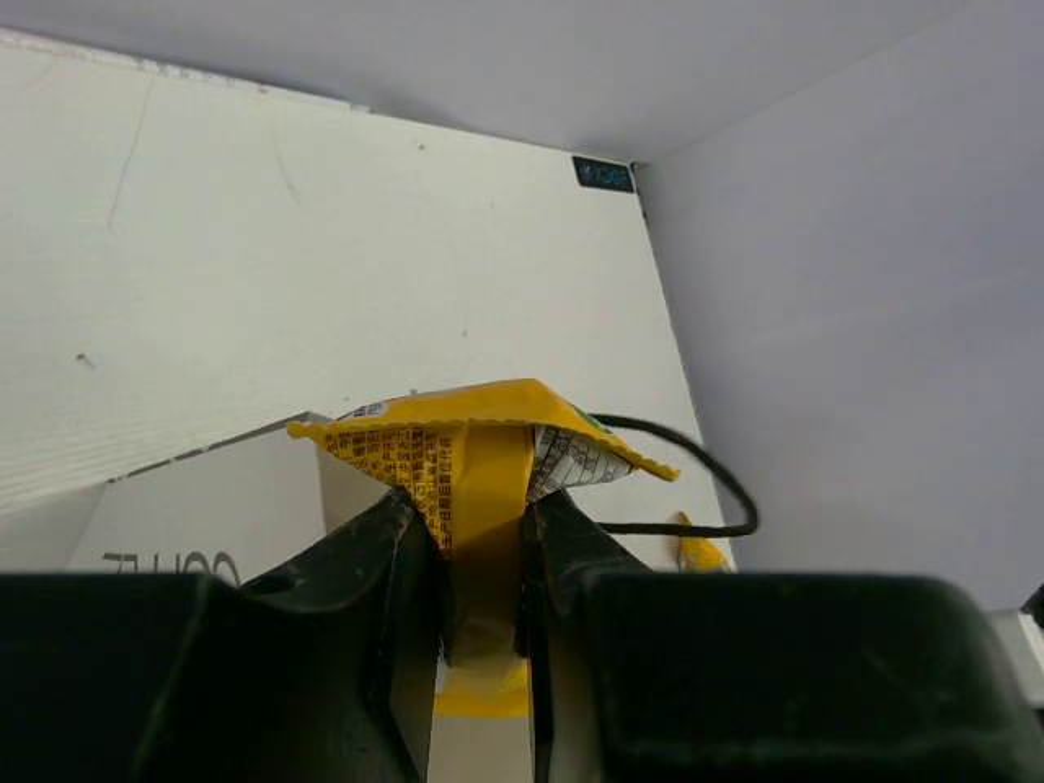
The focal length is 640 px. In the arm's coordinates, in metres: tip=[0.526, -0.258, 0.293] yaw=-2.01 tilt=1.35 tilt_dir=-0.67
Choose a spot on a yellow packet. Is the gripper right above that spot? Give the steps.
Yellow packet: at (477, 452)
Spot straight below the gripper: (486, 469)
Offset right in the picture ~ -0.026 m
Offset up in the picture ~ -0.006 m (as if seen from straight overhead; perspective puts the point's pixel above the landing spot)
Picture right, in the arm's axes = (cos(yaw), sin(yaw)) = (cos(-2.01), sin(-2.01)) = (-0.425, -0.905)
Picture up, in the arm's axes = (-sin(yaw), cos(yaw)) = (0.905, -0.425)
Move = offset right * picture right + offset up * picture up = -0.026 * (-0.425, -0.905) + (-0.006) * (0.905, -0.425) = (0.006, 0.026) m
New position = tip + move = (0.526, -0.258) + (0.006, 0.026) = (0.532, -0.232) m
Distance to move = sqrt(0.006**2 + 0.026**2) = 0.027 m
Lined up (within 0.02 m)? 0.027 >= 0.02, so no
